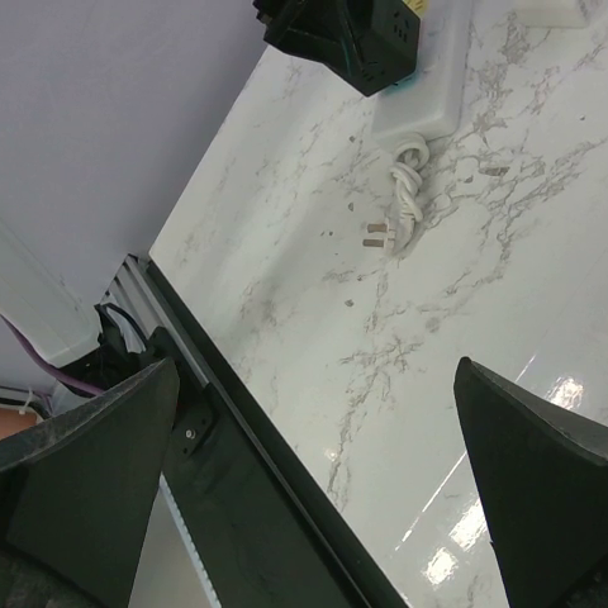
Q: How big is the sideways gap from the hand to the strip at pixel (x=431, y=76), and which way? Use a full sentence.
A: The arm's lateral step to align the jaws with the strip at pixel (x=431, y=76) is 102 mm right.
Q: What is the remaining forward travel for the fingers to reach the strip at pixel (x=431, y=76)? Use a full sentence.
A: Looking down the gripper's axis, the fingertips are behind the strip at pixel (x=431, y=76) by 356 mm.
